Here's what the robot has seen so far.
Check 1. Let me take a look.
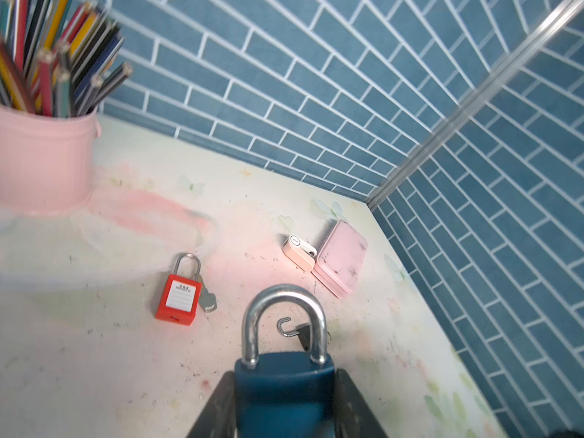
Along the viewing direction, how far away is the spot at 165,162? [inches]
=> ~16.6 inches
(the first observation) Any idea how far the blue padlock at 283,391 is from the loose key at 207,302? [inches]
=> ~9.9 inches
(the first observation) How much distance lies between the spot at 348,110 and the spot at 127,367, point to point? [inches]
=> ~23.7 inches
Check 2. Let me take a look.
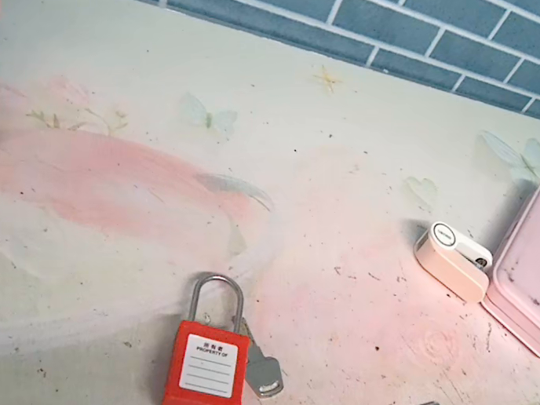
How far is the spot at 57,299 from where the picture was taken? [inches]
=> ~12.2 inches
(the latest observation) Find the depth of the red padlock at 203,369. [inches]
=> ~11.2 inches
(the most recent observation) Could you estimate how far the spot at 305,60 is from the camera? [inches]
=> ~21.3 inches
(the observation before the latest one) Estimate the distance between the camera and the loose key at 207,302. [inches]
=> ~11.9 inches
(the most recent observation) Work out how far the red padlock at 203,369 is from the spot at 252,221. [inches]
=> ~5.1 inches
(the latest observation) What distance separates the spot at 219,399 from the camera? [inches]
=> ~10.8 inches
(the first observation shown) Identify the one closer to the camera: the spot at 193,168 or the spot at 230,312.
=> the spot at 230,312
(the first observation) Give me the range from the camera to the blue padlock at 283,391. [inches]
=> ~3.1 inches
